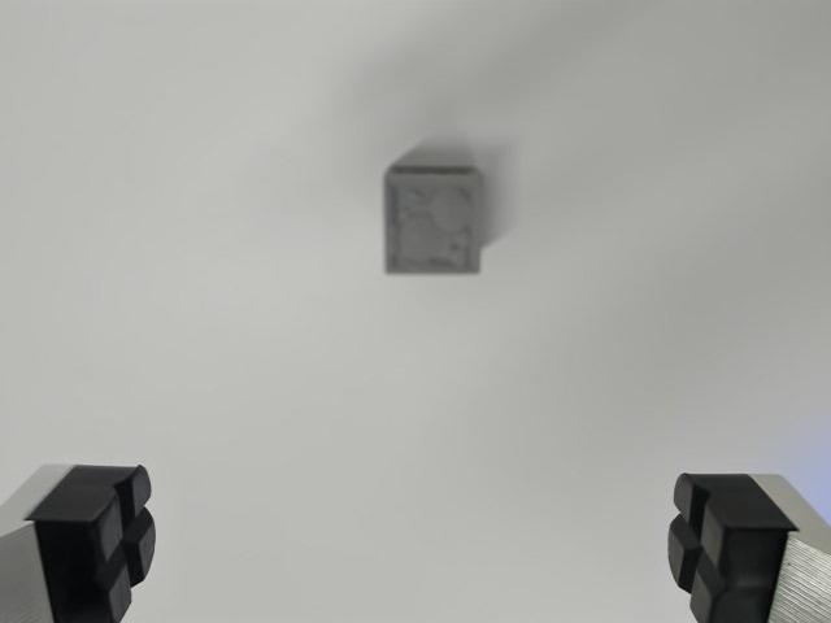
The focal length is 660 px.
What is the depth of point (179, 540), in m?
0.479
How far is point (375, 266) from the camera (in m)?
0.418
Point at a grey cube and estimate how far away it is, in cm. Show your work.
Pixel: (431, 201)
Opposite edges: (384, 219), (481, 219)
Apparent size = 481 - 384 = 97 px
Actual size ~ 5.2 cm
Depth = focal length * actual size / apparent size = 660 * 5.2 / 97 = 35.4 cm
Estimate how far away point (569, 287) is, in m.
0.421
